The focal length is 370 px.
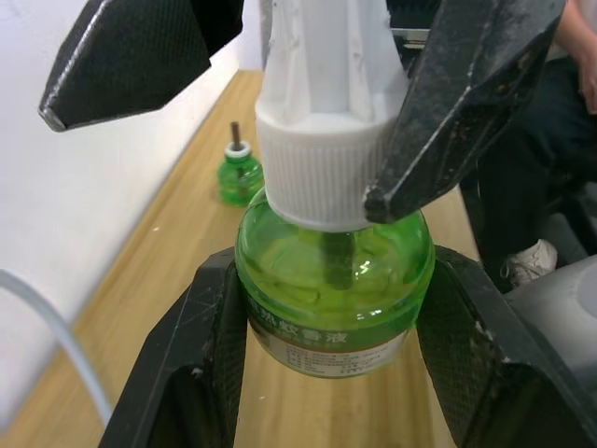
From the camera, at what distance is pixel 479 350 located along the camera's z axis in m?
0.061

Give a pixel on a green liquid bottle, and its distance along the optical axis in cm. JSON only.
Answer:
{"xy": [332, 280], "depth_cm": 6.7}

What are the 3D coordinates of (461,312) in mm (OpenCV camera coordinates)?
(30, 16, 66)

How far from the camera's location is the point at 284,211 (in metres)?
0.063

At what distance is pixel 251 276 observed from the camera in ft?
0.239

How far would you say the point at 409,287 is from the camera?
0.228ft

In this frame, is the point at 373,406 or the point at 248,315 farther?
the point at 373,406

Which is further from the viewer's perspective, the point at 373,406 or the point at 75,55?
the point at 373,406

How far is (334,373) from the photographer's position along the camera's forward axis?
0.077m

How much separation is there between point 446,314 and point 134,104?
0.246 ft

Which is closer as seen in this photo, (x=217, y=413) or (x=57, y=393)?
(x=217, y=413)

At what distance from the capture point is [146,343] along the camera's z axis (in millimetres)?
63

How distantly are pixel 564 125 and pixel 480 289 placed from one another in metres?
1.019

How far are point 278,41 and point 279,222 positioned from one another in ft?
0.102

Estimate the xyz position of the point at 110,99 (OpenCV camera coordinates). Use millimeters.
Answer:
(-36, -24, 70)

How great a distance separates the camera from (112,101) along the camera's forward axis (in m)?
0.070

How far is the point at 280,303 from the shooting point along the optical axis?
6.9cm
